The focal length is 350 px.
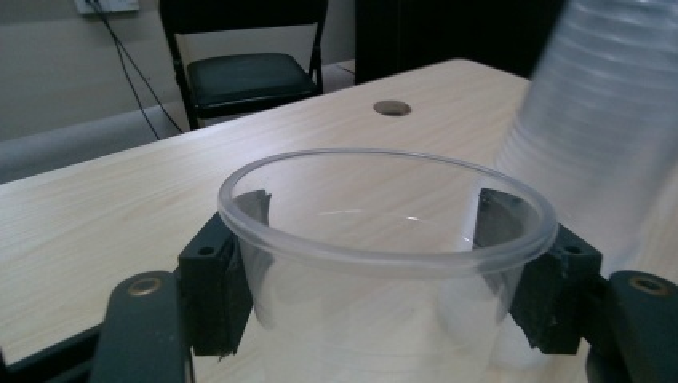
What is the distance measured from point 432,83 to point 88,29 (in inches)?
45.01

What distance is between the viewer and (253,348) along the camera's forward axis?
0.644ft

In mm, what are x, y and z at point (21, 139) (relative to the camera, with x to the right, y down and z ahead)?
(-1053, -173, 1142)

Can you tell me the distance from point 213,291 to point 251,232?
0.017 metres

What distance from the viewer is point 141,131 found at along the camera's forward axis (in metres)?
1.268

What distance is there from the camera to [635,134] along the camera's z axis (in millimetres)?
113

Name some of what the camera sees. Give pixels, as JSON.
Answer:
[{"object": "single clear cup", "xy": [384, 240]}]

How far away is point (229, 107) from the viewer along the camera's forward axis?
3.331 feet

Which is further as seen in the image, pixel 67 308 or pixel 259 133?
pixel 259 133

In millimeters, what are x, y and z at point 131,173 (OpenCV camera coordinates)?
(-194, -18, 323)

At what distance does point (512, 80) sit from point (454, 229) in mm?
514

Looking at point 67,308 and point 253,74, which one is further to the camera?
point 253,74

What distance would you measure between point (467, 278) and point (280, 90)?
3.536ft

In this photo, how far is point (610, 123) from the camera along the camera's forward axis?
114 mm

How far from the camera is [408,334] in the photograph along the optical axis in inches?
2.45

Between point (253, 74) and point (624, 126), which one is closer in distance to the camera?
point (624, 126)

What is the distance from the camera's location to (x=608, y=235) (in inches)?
5.21

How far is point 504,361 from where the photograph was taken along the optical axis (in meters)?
0.186
